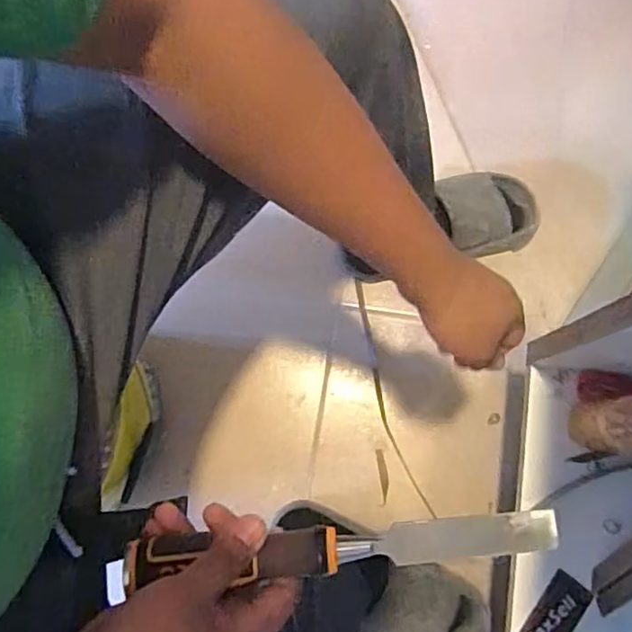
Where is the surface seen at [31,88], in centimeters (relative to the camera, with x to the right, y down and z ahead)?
(-17.0, -13.8, 37.4)

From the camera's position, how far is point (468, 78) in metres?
0.973

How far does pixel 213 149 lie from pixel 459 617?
0.648m

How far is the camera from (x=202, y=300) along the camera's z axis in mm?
860

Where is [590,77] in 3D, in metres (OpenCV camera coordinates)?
(0.444, -0.386, 0.936)

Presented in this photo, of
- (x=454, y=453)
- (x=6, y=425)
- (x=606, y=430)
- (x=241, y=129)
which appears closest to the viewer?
(x=6, y=425)

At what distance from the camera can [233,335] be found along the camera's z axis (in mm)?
864

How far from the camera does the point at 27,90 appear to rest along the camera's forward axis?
374 millimetres

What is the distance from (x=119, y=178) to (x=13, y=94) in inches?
3.00

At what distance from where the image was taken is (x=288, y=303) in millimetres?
869

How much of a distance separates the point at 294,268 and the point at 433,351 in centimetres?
22.6

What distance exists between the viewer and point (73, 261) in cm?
40.2

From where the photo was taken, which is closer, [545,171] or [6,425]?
[6,425]

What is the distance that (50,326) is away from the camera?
0.367 meters

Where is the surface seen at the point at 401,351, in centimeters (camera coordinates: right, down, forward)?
(12.1, 4.6, 85.3)

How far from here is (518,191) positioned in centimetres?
82.8

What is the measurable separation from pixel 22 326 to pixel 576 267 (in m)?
0.757

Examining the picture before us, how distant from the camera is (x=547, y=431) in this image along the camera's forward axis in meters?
0.670

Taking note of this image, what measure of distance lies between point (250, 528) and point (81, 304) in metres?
0.178

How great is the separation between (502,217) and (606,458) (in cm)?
33.6

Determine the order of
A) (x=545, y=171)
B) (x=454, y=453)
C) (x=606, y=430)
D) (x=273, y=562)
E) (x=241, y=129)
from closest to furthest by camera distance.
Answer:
1. (x=241, y=129)
2. (x=273, y=562)
3. (x=606, y=430)
4. (x=454, y=453)
5. (x=545, y=171)

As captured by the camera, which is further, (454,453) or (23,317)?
(454,453)

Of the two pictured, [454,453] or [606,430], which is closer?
[606,430]
